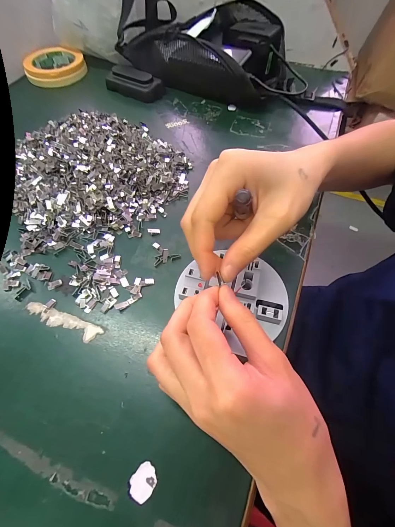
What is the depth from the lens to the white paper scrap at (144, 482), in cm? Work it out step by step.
Edges: (142, 462), (142, 504)
Physical size across the line of sight: about 3.0 cm
Size in the image = 504 - 462 = 42 px
Focal length: about 250 px
Depth = focal length * physical size / size in the image = 250 * 3.0 / 42 = 17.9 cm
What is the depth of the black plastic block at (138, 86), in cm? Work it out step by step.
Edges: (108, 74), (163, 95)
Physical size across the line of sight: about 10.2 cm
Size in the image = sqrt((163 - 108)^2 + (95 - 74)^2) = 59 px
Depth = focal length * physical size / size in the image = 250 * 10.2 / 59 = 43.2 cm
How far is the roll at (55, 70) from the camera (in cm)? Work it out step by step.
Edges: (24, 72), (86, 62)
Physical size across the line of sight: about 12.3 cm
Size in the image = sqrt((86 - 24)^2 + (72 - 62)^2) = 63 px
Depth = focal length * physical size / size in the image = 250 * 12.3 / 63 = 48.8 cm
